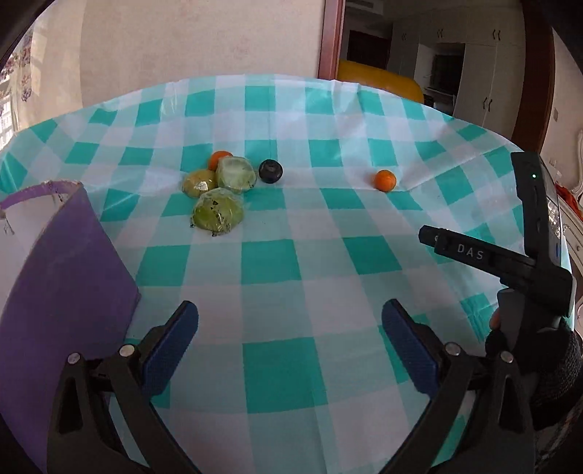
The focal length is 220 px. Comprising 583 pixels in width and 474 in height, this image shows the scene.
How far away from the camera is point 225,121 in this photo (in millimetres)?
345

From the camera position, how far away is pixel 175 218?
0.263 metres

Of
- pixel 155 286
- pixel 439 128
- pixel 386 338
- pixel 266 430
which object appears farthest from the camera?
pixel 439 128

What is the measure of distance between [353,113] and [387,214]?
0.722 ft

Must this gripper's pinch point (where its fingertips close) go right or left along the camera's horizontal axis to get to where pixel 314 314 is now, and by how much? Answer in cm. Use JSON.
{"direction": "right", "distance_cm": 2.0}

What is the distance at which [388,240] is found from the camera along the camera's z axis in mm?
259

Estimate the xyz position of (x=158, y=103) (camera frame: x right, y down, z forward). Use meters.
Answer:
(-0.256, -0.265, 0.321)

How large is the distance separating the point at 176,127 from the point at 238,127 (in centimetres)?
11.9

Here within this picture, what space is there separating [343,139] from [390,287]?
0.287 metres

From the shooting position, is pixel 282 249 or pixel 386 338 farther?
pixel 282 249

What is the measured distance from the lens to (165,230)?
0.803 feet

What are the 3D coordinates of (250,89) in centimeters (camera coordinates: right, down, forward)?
(-7.4, -27.6, 34.1)

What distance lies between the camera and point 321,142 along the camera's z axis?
37.5 cm

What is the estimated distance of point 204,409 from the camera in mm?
114

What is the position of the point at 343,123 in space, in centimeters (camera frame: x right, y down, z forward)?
(9.9, -22.1, 37.7)

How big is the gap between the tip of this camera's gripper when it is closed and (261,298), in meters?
0.066

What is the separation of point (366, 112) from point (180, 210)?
37.5 centimetres

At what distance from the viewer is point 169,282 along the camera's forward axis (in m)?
0.191

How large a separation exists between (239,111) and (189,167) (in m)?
0.133

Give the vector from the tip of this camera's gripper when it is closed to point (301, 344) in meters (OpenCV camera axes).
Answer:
(0.008, 0.045, 0.030)

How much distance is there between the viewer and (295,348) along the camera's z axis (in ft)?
0.516

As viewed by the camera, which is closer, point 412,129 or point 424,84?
point 412,129

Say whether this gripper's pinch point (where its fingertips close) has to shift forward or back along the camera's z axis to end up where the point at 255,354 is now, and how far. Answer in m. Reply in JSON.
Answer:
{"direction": "forward", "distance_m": 0.021}

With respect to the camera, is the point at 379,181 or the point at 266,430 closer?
the point at 266,430

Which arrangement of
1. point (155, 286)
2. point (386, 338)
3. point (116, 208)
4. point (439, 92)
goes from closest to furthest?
point (386, 338) → point (155, 286) → point (116, 208) → point (439, 92)

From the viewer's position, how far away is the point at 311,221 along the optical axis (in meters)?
0.275

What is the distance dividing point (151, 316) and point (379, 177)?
365 mm
